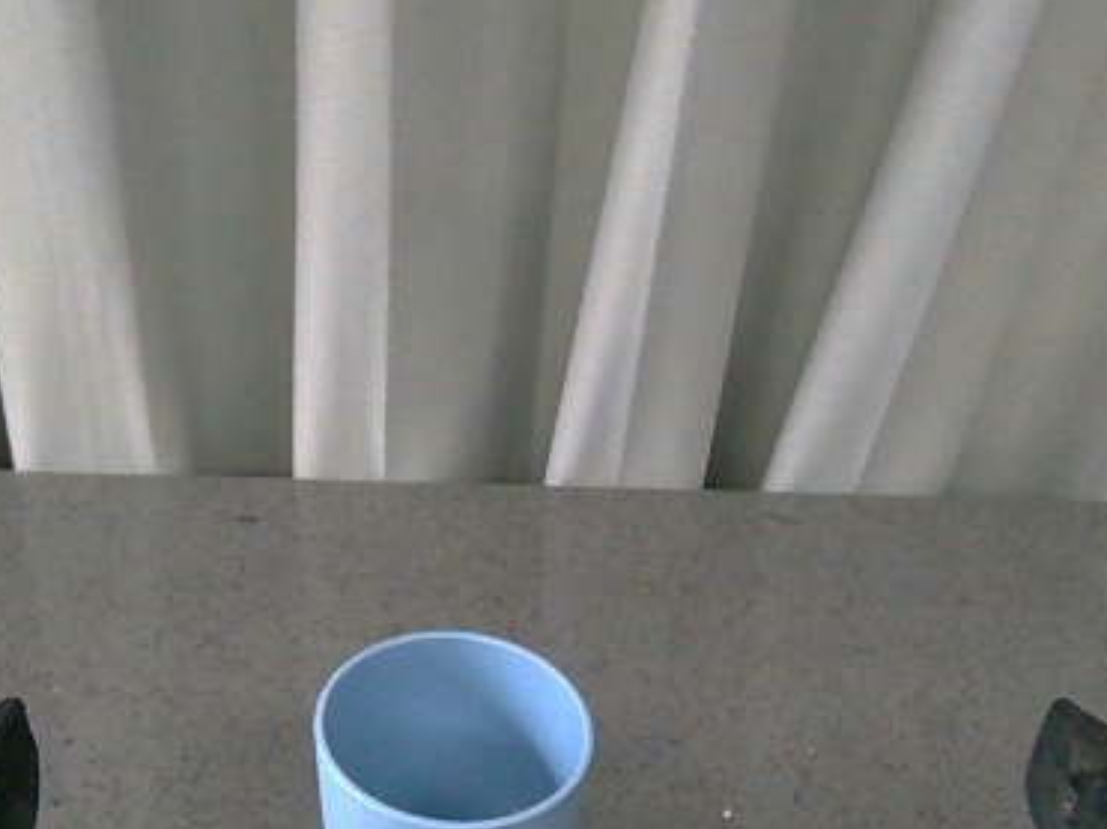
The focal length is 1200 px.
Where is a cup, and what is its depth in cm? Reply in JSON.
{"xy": [455, 738], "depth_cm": 38.4}
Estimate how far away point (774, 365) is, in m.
0.634
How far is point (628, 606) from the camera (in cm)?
55.8
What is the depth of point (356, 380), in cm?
60.8
